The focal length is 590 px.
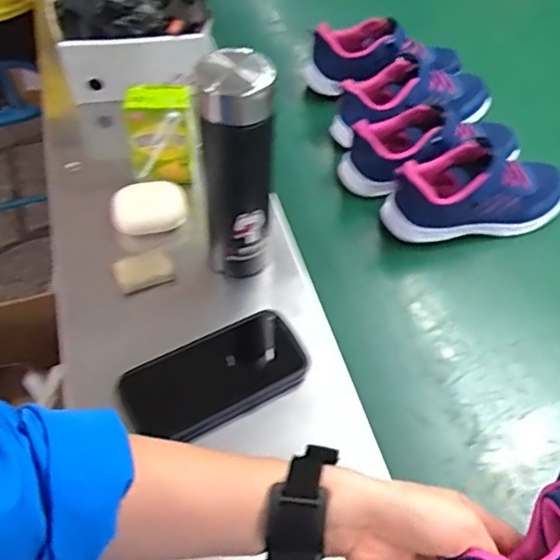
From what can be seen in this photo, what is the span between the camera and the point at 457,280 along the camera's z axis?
2.088 ft

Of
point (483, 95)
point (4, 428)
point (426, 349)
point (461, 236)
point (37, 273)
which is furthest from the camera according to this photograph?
point (37, 273)

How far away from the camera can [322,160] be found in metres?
0.806

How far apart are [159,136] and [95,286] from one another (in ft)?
0.568

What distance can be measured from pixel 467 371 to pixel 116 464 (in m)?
0.355

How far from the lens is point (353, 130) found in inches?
26.36

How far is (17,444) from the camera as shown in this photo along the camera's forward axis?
1.078ft

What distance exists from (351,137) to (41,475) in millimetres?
502

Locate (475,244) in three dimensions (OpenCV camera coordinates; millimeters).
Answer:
(225, -41, 665)

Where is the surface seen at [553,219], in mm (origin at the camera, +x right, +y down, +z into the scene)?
(325, -72, 677)

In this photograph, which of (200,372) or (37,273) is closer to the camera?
(200,372)

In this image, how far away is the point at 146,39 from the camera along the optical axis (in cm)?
71.3

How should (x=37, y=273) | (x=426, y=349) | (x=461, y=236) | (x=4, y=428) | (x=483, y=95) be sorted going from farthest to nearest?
(x=37, y=273) → (x=483, y=95) → (x=461, y=236) → (x=426, y=349) → (x=4, y=428)

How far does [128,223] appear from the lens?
0.626m

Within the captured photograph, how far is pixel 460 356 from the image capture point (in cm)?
58.2

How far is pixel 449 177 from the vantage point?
661 millimetres

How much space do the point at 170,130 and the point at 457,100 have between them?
377mm

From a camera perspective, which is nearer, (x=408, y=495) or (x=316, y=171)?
(x=408, y=495)

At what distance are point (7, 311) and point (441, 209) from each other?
0.620 metres

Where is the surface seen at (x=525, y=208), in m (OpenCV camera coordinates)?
(0.283, -0.082, 0.658)

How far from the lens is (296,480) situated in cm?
36.6

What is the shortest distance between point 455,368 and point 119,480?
34.9 cm

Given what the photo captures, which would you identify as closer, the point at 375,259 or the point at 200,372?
the point at 375,259
